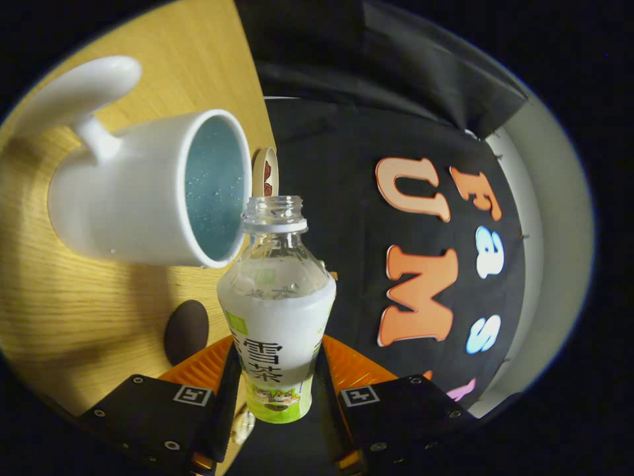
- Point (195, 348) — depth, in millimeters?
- 151 millimeters.
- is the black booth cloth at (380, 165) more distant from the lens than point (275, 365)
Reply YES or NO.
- YES.
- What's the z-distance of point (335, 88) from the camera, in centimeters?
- 73.5 centimeters.
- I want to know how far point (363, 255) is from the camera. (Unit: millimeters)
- 607 millimeters.
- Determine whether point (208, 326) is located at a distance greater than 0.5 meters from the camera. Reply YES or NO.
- NO.
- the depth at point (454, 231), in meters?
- 0.662 meters.
